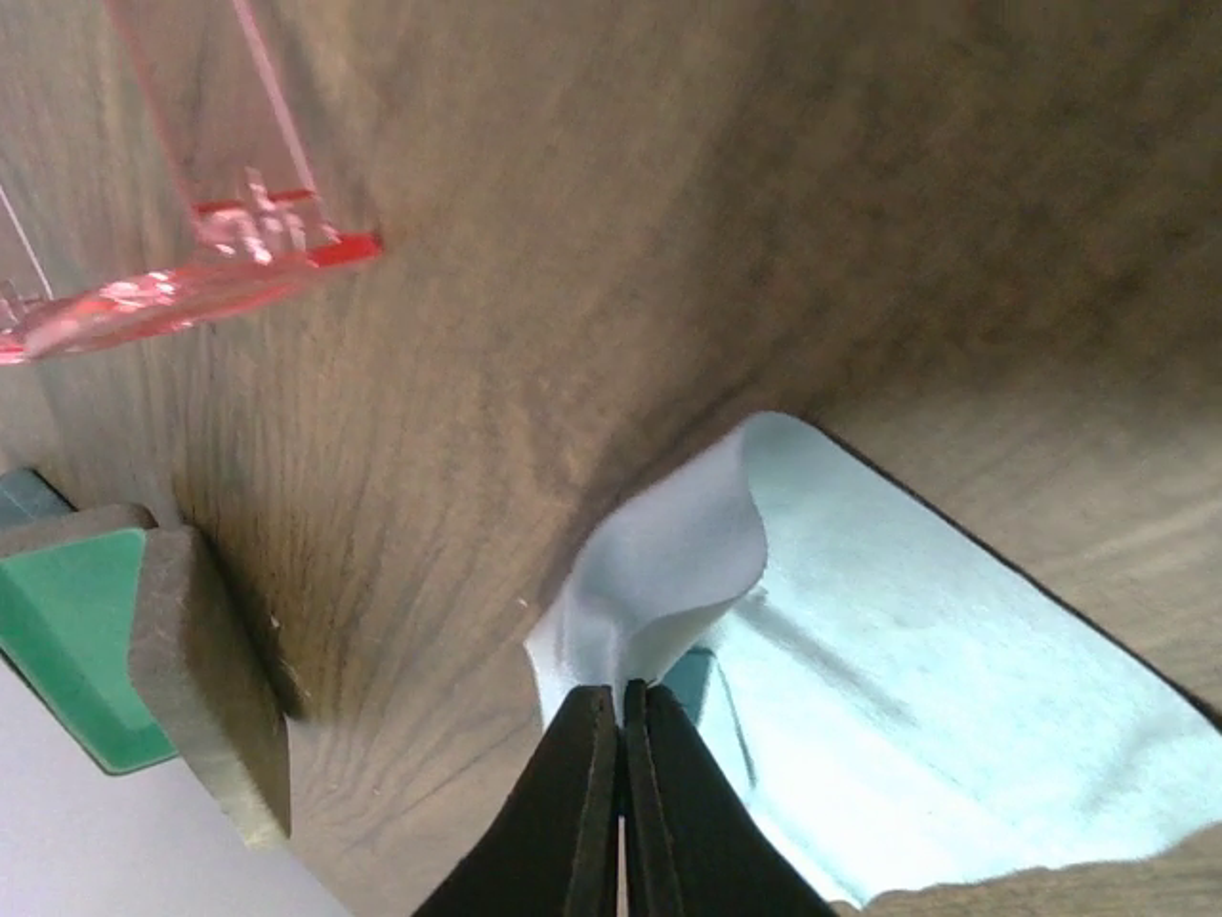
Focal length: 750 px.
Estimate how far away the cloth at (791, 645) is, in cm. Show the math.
Physical size ≈ 9.1 cm
Edges: (600, 525), (1133, 859)
Size in the image = sqrt((1133 - 600)^2 + (859 - 525)^2) = 629 px
Distance = focal length * physical size / size in the image = 750 * 9.1 / 629 = 10.9 cm
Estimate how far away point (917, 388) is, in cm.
8.6
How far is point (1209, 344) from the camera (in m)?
0.07
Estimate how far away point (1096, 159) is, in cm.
6.4
